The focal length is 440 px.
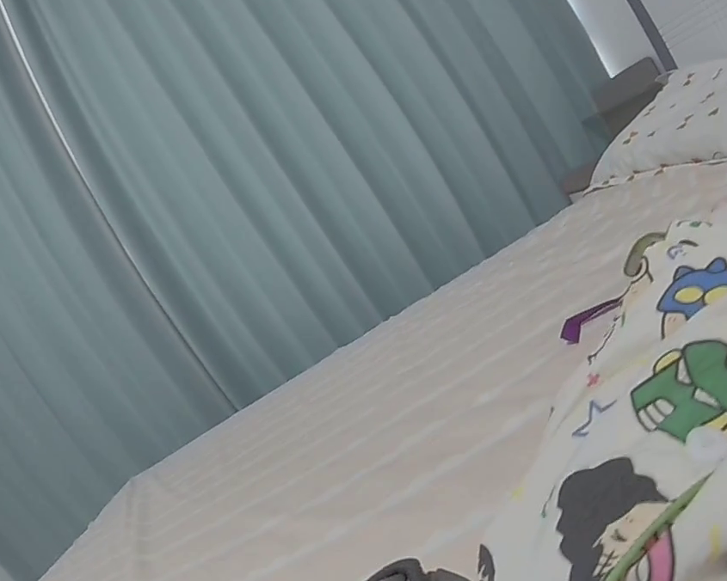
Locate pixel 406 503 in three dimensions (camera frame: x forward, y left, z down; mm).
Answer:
(317, -31, 163)

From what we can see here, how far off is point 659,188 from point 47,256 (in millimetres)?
1867

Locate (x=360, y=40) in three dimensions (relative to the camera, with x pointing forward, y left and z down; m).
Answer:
(1.373, 0.020, -0.812)

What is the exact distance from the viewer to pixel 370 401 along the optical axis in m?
0.583

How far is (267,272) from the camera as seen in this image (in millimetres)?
1467

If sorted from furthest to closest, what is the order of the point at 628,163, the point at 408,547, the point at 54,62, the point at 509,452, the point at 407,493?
the point at 54,62 > the point at 628,163 > the point at 407,493 > the point at 509,452 > the point at 408,547

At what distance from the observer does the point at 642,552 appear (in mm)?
100

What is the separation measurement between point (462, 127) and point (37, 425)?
2018mm

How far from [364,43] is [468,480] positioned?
143.4 cm

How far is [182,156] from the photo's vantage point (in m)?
1.422

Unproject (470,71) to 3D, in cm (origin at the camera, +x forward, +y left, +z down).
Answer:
(139.9, -34.0, -73.5)

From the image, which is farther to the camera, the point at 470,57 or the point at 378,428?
the point at 470,57

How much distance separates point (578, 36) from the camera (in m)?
1.353

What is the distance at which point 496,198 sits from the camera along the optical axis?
144.2 centimetres

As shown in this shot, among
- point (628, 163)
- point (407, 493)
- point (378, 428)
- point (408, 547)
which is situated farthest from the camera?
point (628, 163)

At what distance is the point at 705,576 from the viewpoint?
0.090 metres

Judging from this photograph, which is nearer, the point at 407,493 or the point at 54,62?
the point at 407,493

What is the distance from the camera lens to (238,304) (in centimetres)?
148.4

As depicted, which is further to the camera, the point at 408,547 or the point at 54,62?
the point at 54,62

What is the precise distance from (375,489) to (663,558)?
0.972 ft

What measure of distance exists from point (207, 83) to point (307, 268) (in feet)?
2.283

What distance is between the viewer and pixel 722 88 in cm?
68.7

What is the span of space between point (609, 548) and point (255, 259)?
1.433 m
